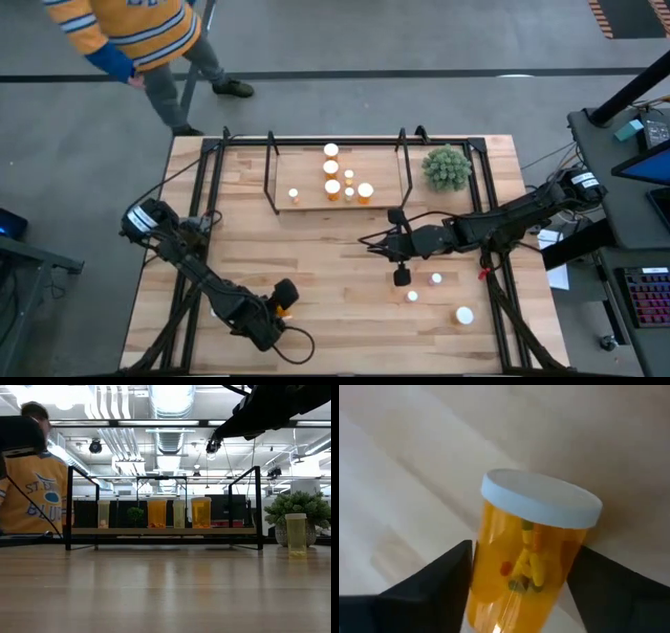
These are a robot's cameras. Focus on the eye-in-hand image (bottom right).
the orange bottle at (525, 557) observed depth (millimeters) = 75
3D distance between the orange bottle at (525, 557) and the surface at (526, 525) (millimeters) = 11
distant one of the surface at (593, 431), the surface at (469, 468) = surface at (469, 468)
